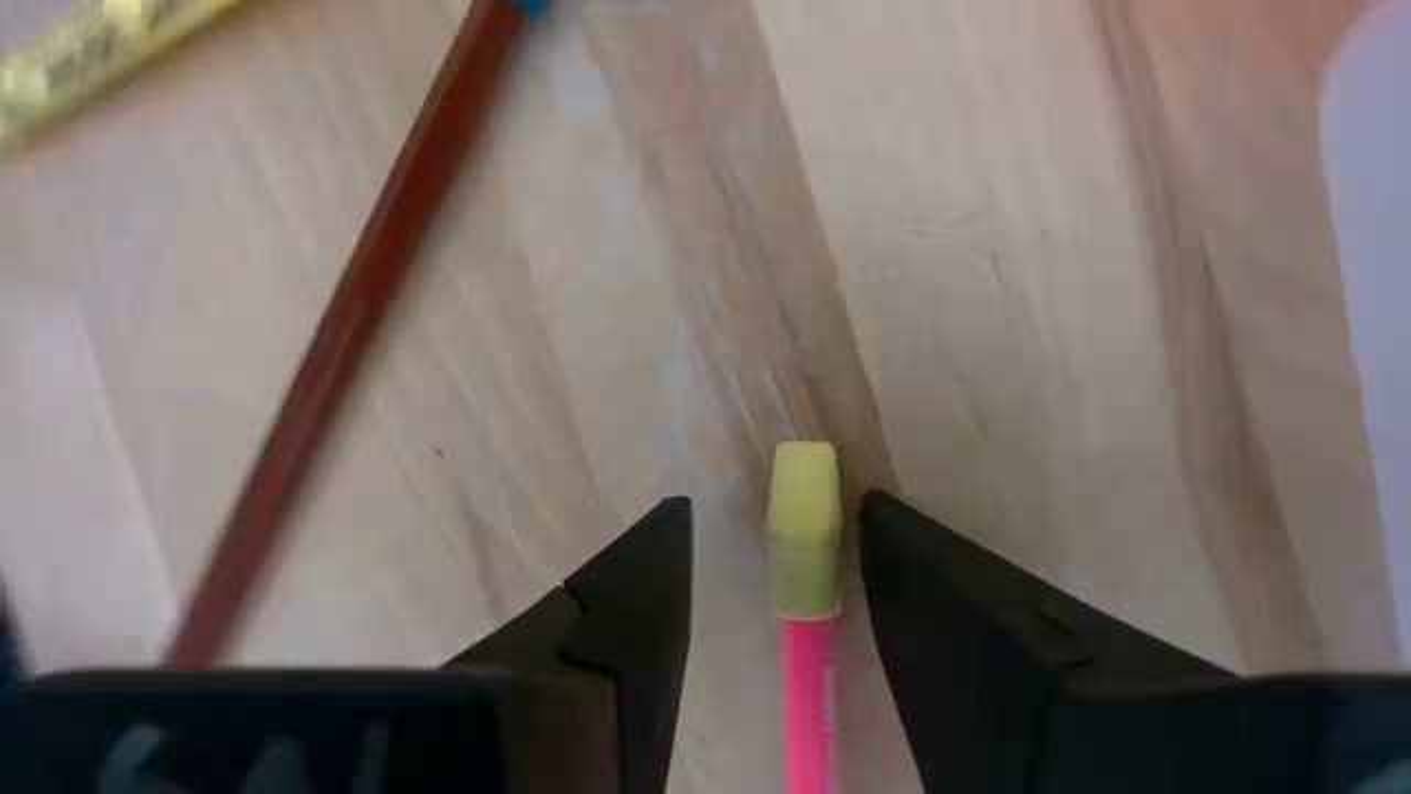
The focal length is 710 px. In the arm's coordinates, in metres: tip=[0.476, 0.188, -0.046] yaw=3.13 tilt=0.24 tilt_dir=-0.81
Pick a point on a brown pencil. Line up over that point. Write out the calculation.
Brown pencil: at (331, 362)
Spot straight below the gripper: (777, 521)
Gap right in the picture ≈ -0.084 m
Gap up in the picture ≈ 0.021 m
Picture right, in the arm's axes = (cos(yaw), sin(yaw)) = (cos(3.13), sin(3.13)) = (-1.000, 0.012)
Picture up, in the arm's axes = (-sin(yaw), cos(yaw)) = (-0.012, -1.000)
Move = gap right × picture right + gap up × picture up = -0.084 × (-1.000, 0.012) + 0.021 × (-0.012, -1.000) = (0.084, -0.022) m
Target = tip + move = (0.476, 0.188) + (0.084, -0.022) = (0.560, 0.166) m
Distance to move = √(0.084² + (-0.022)²) = 0.087 m
Lined up before moving (within 0.02 m)? 0.087 ≥ 0.02, so no
